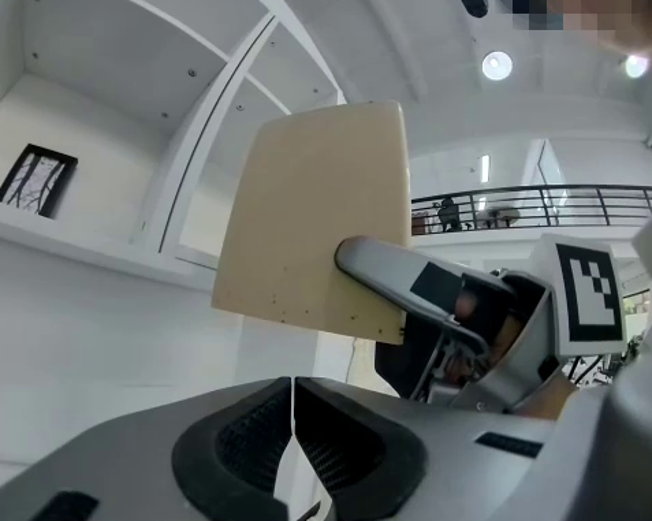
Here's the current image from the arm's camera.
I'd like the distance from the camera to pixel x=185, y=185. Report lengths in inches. About 7.1 in
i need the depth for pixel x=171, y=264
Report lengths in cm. About 16.5 cm
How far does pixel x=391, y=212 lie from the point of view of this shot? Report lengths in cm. About 14.9 cm
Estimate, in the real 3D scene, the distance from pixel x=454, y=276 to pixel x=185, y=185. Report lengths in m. About 0.243 m
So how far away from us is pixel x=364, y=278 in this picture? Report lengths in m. About 0.127 m
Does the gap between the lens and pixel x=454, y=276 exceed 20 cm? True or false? False
